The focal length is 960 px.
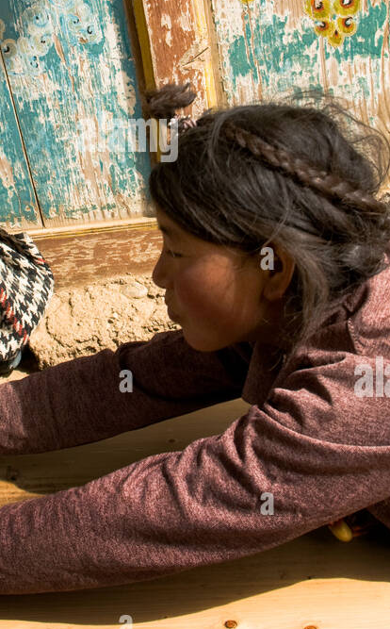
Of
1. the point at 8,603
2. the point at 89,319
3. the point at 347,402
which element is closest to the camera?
the point at 347,402

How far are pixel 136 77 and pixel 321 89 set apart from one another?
25.8 inches

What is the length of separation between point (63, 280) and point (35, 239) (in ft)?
0.61

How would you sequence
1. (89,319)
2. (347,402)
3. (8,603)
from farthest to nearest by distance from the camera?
1. (89,319)
2. (8,603)
3. (347,402)

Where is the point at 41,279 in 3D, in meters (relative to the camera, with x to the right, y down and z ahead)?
(-0.54, -0.12, 3.34)

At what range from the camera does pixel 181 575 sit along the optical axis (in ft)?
6.07

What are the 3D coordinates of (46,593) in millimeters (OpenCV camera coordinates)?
(-274, 506, 1829)

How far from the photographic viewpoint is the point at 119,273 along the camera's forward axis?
350 cm

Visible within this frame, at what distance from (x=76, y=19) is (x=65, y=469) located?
5.58ft

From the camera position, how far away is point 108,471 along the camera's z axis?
211 cm

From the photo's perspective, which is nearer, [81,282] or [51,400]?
[51,400]

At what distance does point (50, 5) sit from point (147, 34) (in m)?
0.35

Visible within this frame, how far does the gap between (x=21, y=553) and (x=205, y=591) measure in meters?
0.36

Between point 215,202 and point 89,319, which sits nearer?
point 215,202

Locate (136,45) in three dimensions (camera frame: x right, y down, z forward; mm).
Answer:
(-200, -923, 3214)

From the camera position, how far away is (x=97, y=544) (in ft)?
5.28

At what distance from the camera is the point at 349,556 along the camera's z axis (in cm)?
186

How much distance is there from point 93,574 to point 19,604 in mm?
242

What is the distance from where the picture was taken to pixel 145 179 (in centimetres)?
338

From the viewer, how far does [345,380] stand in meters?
1.53

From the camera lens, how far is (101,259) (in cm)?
347

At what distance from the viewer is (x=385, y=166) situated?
1934mm

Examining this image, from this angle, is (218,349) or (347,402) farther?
(218,349)
